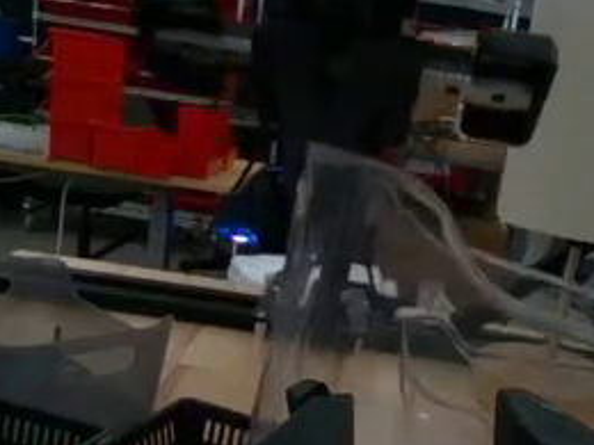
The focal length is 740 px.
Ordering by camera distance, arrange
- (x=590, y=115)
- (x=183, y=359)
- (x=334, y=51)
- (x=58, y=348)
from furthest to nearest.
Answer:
1. (x=183, y=359)
2. (x=590, y=115)
3. (x=58, y=348)
4. (x=334, y=51)

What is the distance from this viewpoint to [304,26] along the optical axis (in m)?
0.321

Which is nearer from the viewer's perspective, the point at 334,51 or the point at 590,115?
the point at 334,51

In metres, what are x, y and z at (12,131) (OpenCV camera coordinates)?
(-0.853, -0.269, 2.361)

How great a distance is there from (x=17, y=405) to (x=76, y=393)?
0.206ft

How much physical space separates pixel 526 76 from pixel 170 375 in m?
0.418

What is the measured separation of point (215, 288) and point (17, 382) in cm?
38.8

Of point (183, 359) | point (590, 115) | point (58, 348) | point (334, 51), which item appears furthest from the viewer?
point (183, 359)

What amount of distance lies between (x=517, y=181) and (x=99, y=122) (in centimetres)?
168.3

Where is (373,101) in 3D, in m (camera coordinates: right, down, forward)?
(0.033, -0.050, 0.316)

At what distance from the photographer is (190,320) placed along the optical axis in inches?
30.41

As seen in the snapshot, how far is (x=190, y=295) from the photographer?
32.55 inches

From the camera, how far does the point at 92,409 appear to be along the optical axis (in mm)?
514

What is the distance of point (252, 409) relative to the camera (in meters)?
0.583

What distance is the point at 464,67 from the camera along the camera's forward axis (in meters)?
0.334

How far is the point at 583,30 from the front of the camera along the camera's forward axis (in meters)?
0.575

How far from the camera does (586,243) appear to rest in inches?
23.88

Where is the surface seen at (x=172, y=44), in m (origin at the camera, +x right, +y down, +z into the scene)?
(-0.056, -0.081, 0.357)

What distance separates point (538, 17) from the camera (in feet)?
1.982

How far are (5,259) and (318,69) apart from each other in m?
0.634

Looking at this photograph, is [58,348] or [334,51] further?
[58,348]

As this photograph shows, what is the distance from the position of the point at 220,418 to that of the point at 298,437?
0.400 meters
